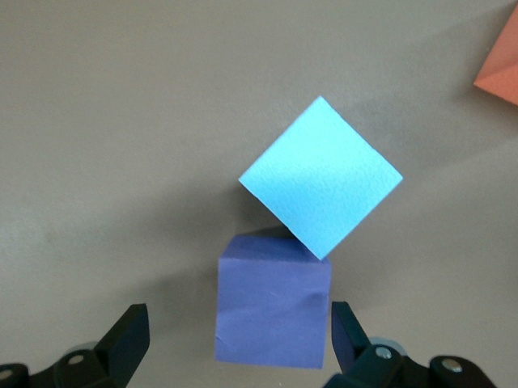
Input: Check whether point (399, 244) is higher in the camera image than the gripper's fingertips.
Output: yes
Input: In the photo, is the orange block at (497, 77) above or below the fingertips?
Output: above
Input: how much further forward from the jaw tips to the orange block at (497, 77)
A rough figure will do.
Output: 3 centimeters
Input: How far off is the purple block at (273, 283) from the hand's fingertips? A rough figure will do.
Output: 2 centimeters
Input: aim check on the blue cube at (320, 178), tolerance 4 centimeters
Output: no
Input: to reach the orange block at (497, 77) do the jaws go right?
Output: yes
